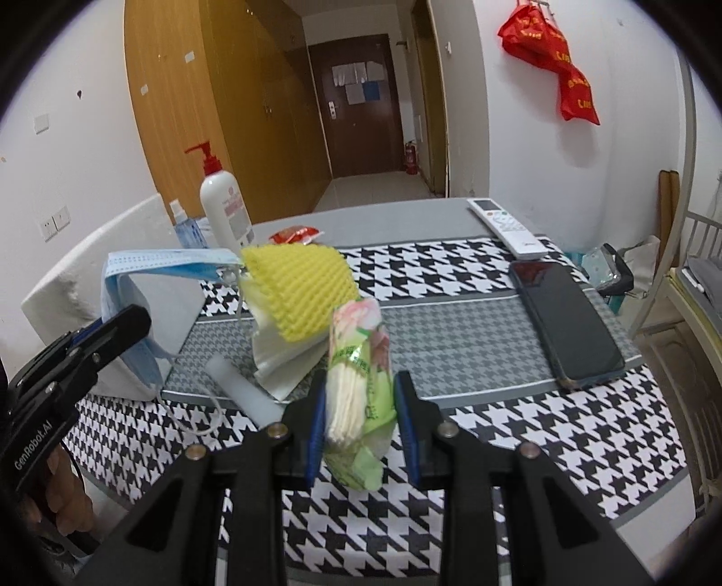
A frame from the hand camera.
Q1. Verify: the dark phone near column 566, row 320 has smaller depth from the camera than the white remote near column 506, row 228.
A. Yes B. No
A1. A

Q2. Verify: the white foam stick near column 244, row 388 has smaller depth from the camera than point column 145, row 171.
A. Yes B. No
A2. A

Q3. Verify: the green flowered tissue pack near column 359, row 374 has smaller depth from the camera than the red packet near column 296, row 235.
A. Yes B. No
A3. A

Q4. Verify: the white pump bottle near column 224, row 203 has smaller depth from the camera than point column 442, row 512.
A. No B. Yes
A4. A

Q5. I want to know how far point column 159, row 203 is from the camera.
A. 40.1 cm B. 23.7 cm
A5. B

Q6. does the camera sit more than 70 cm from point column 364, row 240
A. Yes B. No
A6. B

